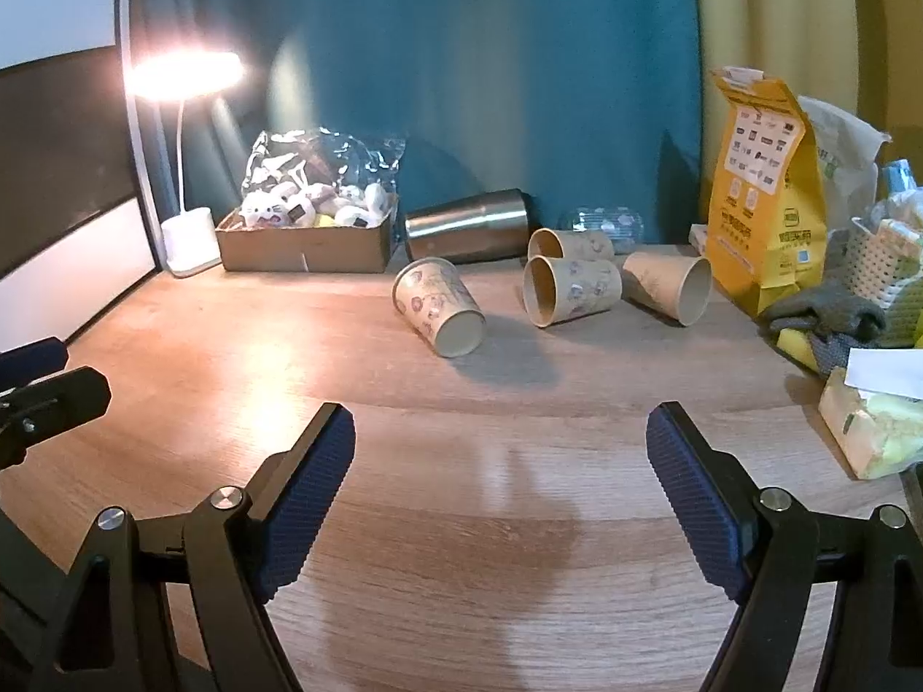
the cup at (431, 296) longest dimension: 102 mm.
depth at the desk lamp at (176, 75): 426 mm.
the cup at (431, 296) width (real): 60 mm.
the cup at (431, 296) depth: 402 mm.
